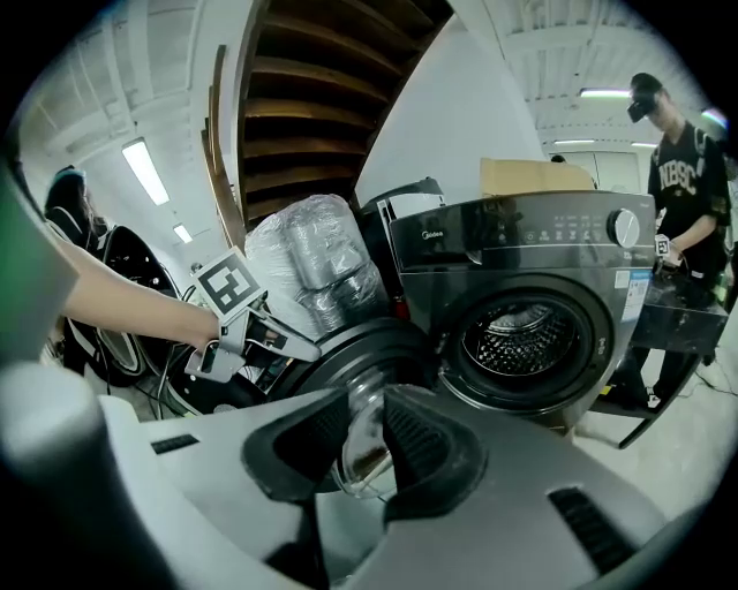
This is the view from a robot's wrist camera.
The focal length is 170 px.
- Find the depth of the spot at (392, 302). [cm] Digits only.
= 102.4
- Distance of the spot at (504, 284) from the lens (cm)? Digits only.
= 29.3
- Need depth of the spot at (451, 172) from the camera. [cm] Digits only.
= 110.7
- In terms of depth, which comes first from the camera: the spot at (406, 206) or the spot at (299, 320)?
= spot at (299, 320)
